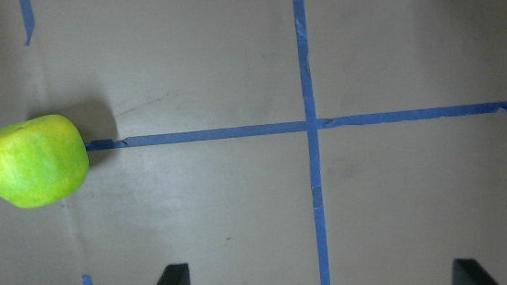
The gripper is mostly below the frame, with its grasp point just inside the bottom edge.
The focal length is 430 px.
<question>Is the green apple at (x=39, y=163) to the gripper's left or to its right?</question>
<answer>I'm going with left.</answer>
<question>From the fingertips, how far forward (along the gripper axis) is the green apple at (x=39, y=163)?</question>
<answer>About 0.195 meters along the axis.</answer>
